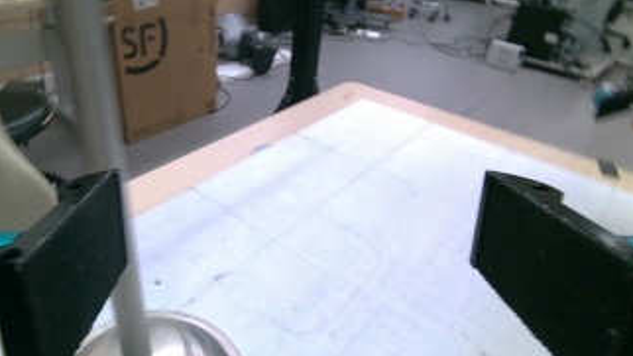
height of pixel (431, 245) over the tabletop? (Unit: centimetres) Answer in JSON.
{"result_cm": 0.0}
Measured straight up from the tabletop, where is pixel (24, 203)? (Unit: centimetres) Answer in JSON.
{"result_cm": 18.0}
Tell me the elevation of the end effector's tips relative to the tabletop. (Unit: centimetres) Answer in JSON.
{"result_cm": 23.0}
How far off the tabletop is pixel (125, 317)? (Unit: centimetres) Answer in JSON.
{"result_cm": 8.9}
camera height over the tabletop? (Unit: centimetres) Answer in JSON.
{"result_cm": 29.6}
